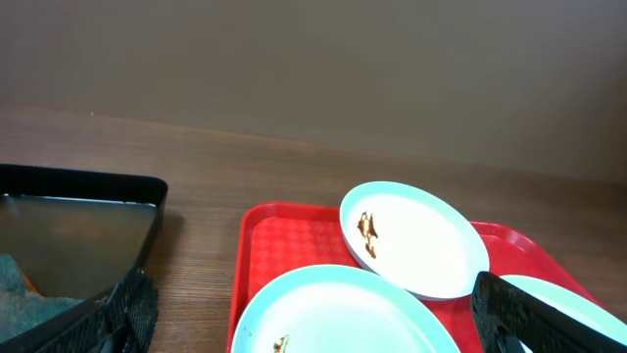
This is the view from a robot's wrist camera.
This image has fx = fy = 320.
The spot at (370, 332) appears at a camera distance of 11.0 in.
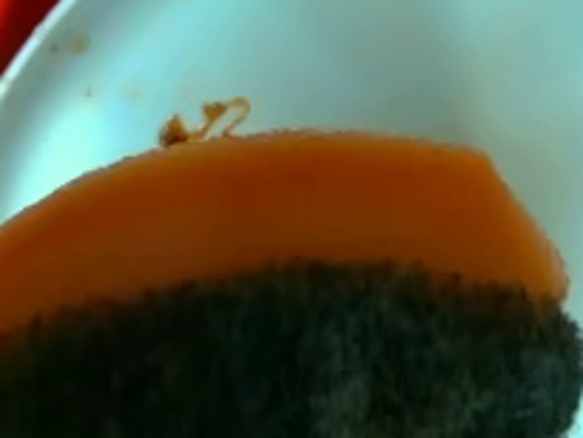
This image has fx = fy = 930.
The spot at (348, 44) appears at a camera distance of 6.5 in.
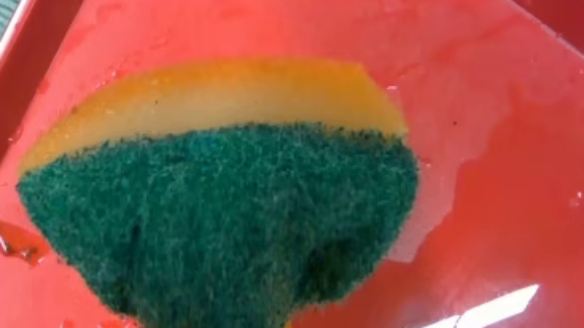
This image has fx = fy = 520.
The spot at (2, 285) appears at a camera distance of 6.5 in.
